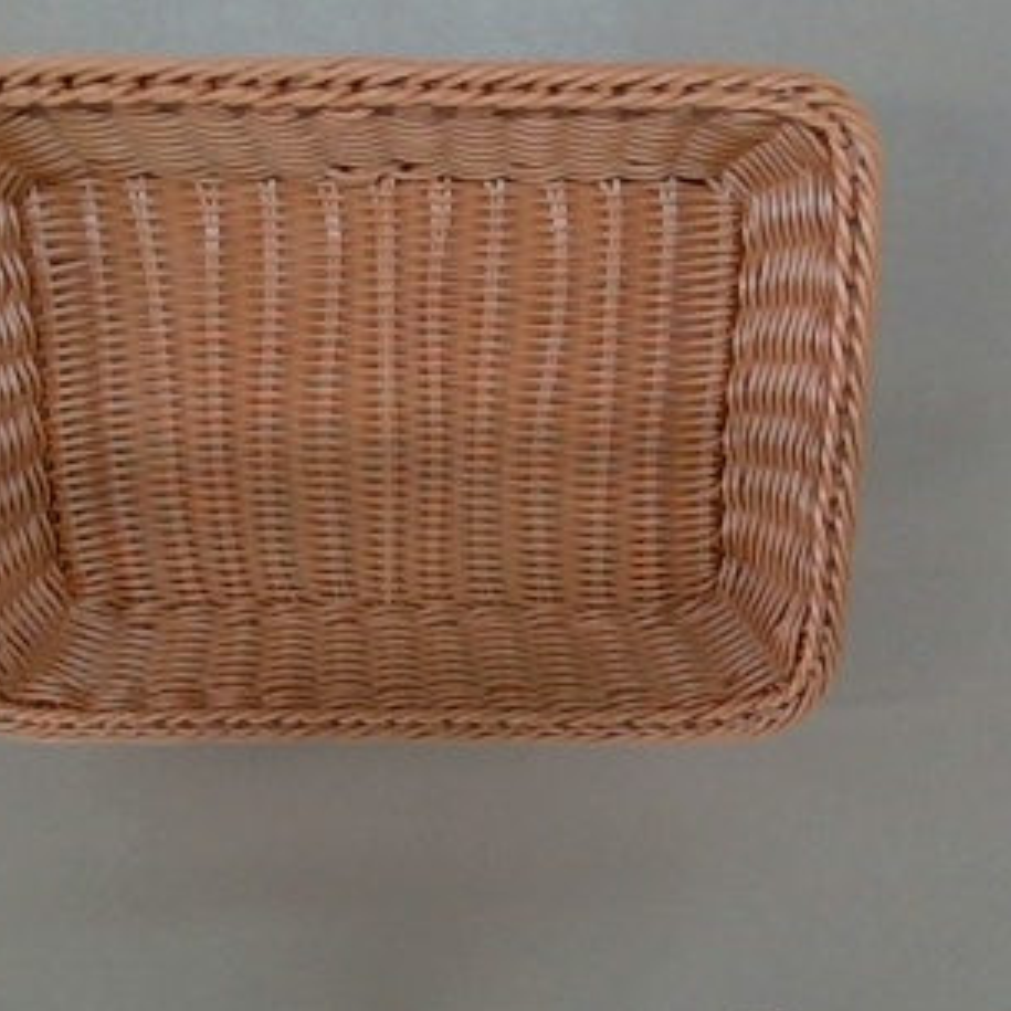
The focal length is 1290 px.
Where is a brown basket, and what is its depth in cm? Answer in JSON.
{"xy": [369, 402], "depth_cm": 51.2}
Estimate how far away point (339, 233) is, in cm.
49.1
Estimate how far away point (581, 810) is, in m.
0.57
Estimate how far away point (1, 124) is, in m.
0.44
